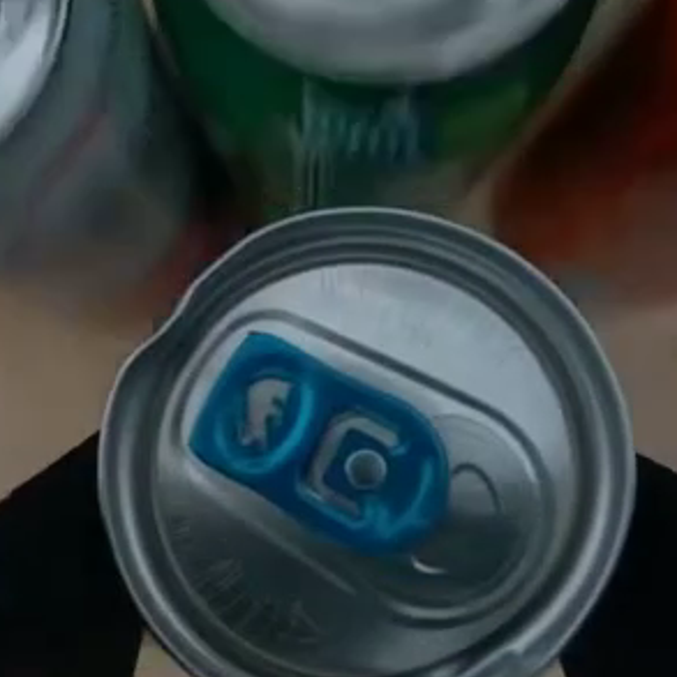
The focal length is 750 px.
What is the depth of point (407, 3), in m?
0.09
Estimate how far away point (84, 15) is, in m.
0.10
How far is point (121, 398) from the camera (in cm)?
8.0
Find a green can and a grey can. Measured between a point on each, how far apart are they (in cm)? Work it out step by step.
Green can: pixel (373, 15), depth ~ 9.2 cm
Grey can: pixel (368, 449), depth ~ 7.7 cm
Gap in the image plane ~ 5.1 cm
Depth gap = 9.2 - 7.7 = 1.5 cm
Distance = sqrt(gap in the image plane**2 + depth gap**2) = sqrt(5.1**2 + 1.5**2) = 5.3 cm
